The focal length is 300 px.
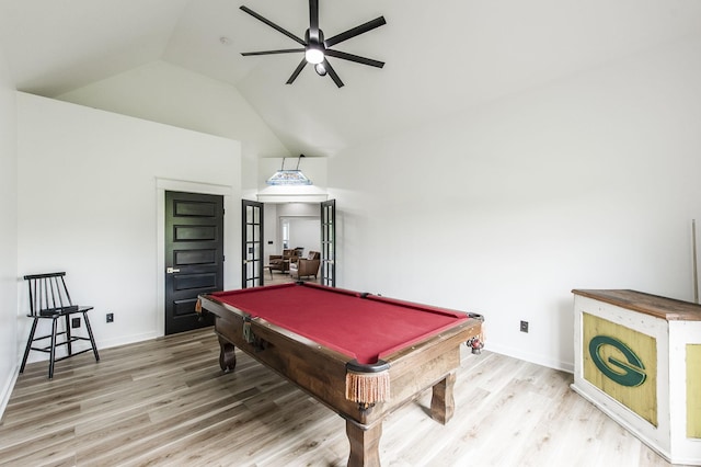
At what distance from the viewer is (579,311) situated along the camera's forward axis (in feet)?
8.39

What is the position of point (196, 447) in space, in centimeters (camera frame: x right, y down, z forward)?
(-97, 135, 191)

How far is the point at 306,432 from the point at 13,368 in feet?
9.78

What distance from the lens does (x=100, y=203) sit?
3621 mm

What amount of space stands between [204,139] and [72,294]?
2.51 meters

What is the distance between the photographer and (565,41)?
8.68ft

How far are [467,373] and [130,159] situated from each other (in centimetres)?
461

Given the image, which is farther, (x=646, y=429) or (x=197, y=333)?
(x=197, y=333)

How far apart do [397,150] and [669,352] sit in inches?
140

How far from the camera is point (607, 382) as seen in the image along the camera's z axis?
2.29 metres

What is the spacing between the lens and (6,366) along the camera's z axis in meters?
2.55

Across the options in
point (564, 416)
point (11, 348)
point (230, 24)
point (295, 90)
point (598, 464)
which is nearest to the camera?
point (598, 464)

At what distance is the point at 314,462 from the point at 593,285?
2.80m

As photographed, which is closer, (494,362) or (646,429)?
(646,429)

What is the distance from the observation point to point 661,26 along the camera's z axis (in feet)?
7.72

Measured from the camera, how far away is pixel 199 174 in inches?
173

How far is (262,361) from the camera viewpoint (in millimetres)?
2127

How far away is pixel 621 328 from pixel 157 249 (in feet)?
16.1

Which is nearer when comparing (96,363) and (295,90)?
(96,363)

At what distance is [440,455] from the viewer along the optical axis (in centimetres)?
186

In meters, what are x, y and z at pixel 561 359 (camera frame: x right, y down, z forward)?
(2.08, 1.24, 2.99)

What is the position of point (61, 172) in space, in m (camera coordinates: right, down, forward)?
(-3.24, -0.68, 3.39)

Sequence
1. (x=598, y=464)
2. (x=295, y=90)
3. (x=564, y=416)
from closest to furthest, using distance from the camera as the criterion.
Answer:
(x=598, y=464)
(x=564, y=416)
(x=295, y=90)
